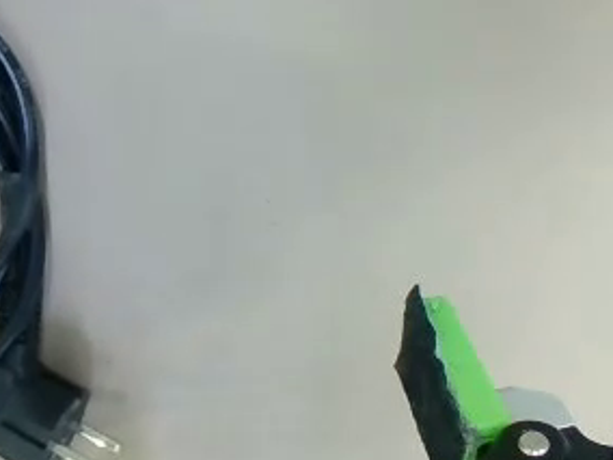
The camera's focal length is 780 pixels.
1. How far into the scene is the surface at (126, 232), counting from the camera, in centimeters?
around 25.9 cm
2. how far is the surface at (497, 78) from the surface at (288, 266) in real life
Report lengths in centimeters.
around 9.6 cm
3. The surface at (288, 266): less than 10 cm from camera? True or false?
false
